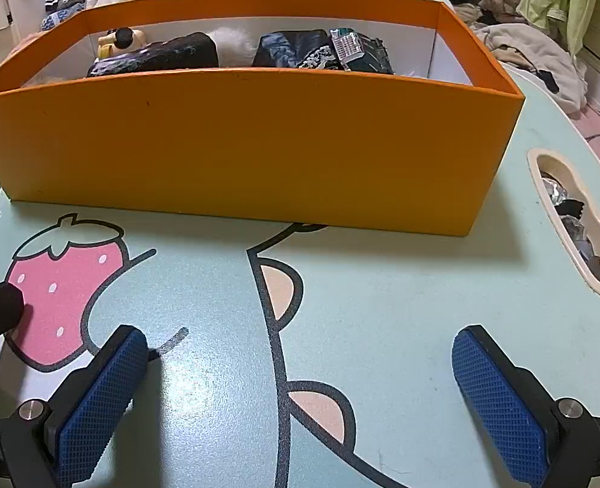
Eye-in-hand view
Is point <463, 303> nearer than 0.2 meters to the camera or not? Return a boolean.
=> true
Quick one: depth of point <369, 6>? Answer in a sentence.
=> It's about 0.184 meters away.
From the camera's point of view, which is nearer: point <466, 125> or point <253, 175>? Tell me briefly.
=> Closer: point <466, 125>
